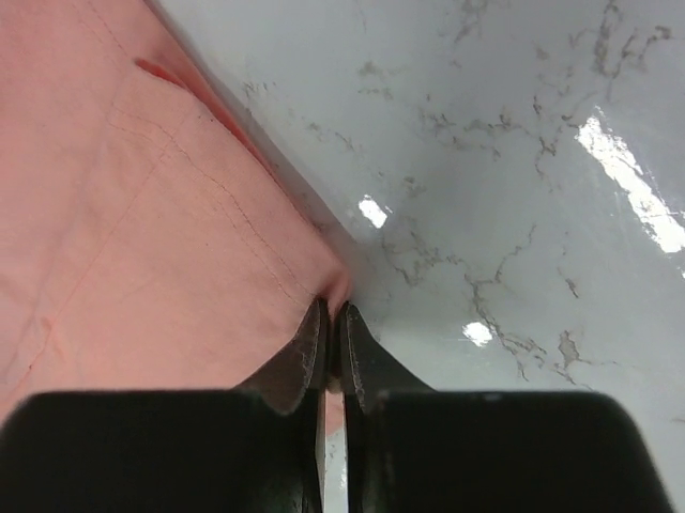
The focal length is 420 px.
Query: Tell me the distance from the viewpoint to the spot at pixel (123, 103). [centimetres] A rough figure will do.
Result: The spot at pixel (123, 103) is at a depth of 15cm.
Query: how far away is the spot at pixel (573, 157) from the camera in this shot
[centimetres] A rough figure will do.
Result: The depth of the spot at pixel (573, 157) is 11cm.
Query: How far off is the spot at pixel (295, 176) from whoever took this picture, in centimetres? A rough figure will do.
Result: Measured from the camera, the spot at pixel (295, 176) is 14cm away.
Query: Tell me the distance from the viewpoint to the spot at pixel (362, 321). [centimetres] A rough figure will do.
Result: The camera is separated from the spot at pixel (362, 321) by 12cm.
Query: What's the distance to the spot at pixel (564, 337) from the camera position, in centimetres? A rough figure will do.
Result: The distance from the camera to the spot at pixel (564, 337) is 13cm.
Query: Work out how far the spot at pixel (565, 127) is from the camera's viewpoint. [centimetres] A rough figure will do.
Result: From the viewpoint of this photo, the spot at pixel (565, 127) is 10cm away.
Query: Give me the range from the camera to the spot at pixel (65, 331). [centimetres] A rough figure will do.
Result: From the viewpoint of this photo, the spot at pixel (65, 331) is 22cm away.
Query: Report the point-to-point distance between the spot at pixel (564, 337) and the spot at pixel (362, 321). [centimetres] A rough figure will do.
Result: The actual distance between the spot at pixel (564, 337) and the spot at pixel (362, 321) is close to 6cm.
